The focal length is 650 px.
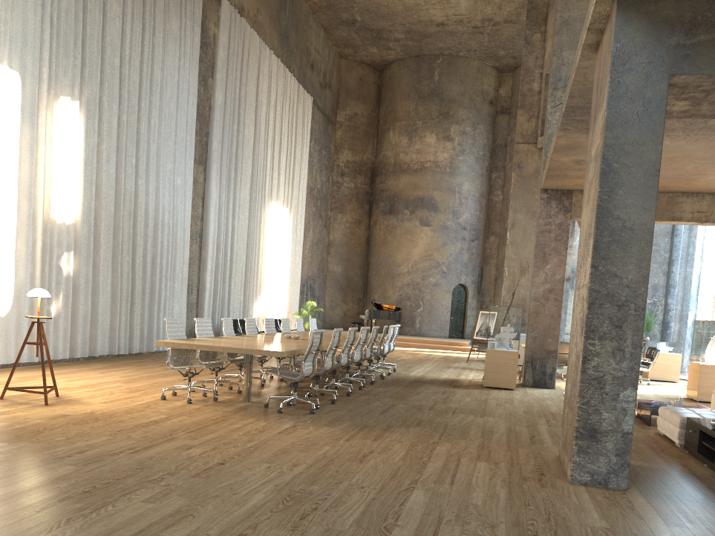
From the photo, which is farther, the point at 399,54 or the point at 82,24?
the point at 399,54

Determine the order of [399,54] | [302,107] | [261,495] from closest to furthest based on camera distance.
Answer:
1. [261,495]
2. [302,107]
3. [399,54]

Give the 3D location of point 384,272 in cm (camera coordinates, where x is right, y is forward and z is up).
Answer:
(112, 2759, -22)

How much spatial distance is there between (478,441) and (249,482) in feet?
9.80

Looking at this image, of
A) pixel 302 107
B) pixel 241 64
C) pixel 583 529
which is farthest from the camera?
pixel 302 107

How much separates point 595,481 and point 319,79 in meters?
22.6

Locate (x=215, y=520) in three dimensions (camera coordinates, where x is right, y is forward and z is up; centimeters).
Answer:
(-84, 371, -148)

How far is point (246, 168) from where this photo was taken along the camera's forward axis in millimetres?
18698

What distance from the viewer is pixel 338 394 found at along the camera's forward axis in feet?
31.6

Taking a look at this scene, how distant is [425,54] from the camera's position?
27.4 metres

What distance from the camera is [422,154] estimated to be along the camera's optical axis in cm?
2714

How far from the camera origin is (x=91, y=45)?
470 inches

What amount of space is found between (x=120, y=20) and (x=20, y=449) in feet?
32.3

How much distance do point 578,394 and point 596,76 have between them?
2975 millimetres

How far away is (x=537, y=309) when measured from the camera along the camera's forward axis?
501 inches

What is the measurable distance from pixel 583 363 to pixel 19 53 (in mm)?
9327

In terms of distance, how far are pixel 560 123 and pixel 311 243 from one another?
17477 mm

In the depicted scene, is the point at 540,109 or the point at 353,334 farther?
the point at 540,109

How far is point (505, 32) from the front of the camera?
24.8m

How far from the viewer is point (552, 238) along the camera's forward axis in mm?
12779

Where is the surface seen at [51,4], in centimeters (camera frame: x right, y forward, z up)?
(-480, 1096, 410)

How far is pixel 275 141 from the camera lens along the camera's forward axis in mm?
20766

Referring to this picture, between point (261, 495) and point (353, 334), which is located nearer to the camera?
point (261, 495)
